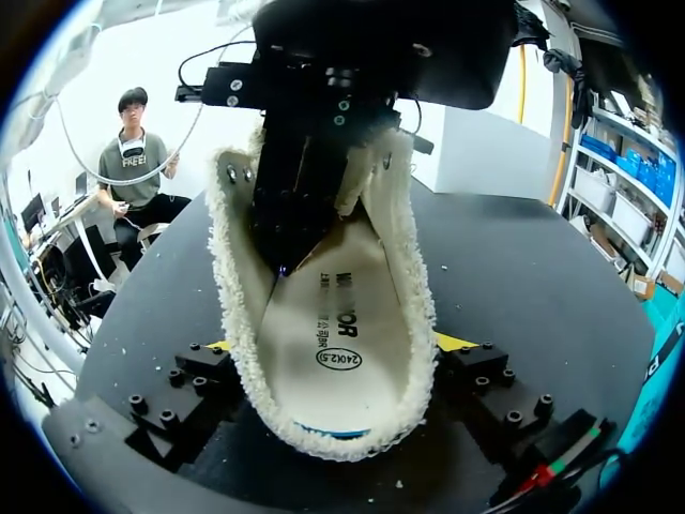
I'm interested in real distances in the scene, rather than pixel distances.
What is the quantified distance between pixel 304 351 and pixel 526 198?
478 millimetres

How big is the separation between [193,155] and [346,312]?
1.613m

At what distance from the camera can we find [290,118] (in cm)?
8.3

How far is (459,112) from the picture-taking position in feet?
0.764

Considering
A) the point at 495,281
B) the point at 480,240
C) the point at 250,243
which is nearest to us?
the point at 250,243

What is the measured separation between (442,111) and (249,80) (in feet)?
0.884

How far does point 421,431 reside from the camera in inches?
3.05

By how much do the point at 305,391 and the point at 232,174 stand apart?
107mm

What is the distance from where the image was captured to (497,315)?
130mm

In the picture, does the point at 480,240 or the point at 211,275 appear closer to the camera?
the point at 211,275

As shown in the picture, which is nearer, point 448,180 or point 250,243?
point 250,243

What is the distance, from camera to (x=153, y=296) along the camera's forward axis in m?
0.141

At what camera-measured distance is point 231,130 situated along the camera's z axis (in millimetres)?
1117

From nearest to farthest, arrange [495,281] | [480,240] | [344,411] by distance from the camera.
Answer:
1. [344,411]
2. [495,281]
3. [480,240]

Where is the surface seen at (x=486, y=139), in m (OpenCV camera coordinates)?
(0.215, -0.175, 0.258)

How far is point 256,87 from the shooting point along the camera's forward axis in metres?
0.068

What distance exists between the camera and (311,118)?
83mm

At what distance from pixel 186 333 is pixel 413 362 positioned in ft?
0.456

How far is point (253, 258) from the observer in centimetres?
11.3

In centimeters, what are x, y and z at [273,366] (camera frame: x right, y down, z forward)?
(-2.8, 4.3, 7.7)

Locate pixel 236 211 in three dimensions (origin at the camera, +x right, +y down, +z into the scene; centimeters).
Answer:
(-5.4, -2.2, 10.3)

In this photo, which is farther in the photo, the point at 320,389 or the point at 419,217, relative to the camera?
the point at 419,217
